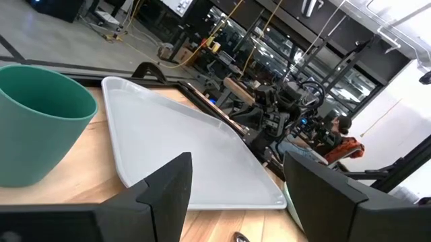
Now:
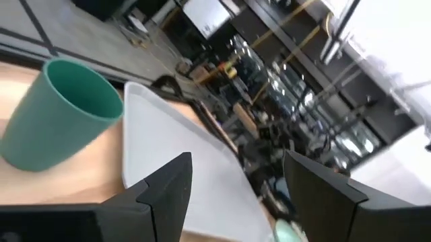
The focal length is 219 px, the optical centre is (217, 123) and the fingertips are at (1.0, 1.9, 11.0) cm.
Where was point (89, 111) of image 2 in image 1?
[61, 115]
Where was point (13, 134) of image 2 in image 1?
out of view
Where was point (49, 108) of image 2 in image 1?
[16, 121]
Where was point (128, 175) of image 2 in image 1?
[124, 174]
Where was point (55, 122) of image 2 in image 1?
[26, 133]
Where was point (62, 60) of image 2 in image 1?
[14, 66]
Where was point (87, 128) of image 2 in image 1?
[65, 132]
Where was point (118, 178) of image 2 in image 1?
[115, 176]
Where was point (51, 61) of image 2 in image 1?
[1, 69]
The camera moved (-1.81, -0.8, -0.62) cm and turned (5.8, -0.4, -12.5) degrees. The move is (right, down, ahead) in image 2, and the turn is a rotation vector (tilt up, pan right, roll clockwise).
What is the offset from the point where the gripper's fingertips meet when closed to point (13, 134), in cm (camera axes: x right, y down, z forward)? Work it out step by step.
Match in image 1: out of view, so can't triangulate
Estimated depth: about 20.0 cm
Right of the camera: about -18.9 cm
Down from the camera: about 1.1 cm
From the fingertips = (right, down, depth) - fingertips = (-18.9, 1.1, 20.0) - (1.0, 1.9, 11.0) = (-19.9, -0.8, 9.0) cm
Would the fingertips close on that exact spot? no
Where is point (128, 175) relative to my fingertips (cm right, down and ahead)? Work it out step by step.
Match in image 1: (124, 174)
Lens distortion: small
With the camera's turn undone = (124, 174) rotated by (-5.8, 0.4, 12.5) degrees = (112, 176)
Disparity in x = 112 - 128 = -16 px
Pixels from centre = 112 - 217 = -105 px
Depth = (focal length * move right - pixels from centre * move ahead) / disparity = (219 * (-1.81) - (-105) * (-0.62)) / (-16) = (-396.39 - 65.1) / (-16) = -461.49 / (-16) = 28.8 cm
Right of the camera: about -11.8 cm
Down from the camera: about 7.0 cm
From the fingertips = (right, down, depth) - fingertips = (-11.8, 7.0, 28.8) - (1.0, 1.9, 11.0) = (-12.8, 5.1, 17.8) cm
Would the fingertips close on that exact spot? no
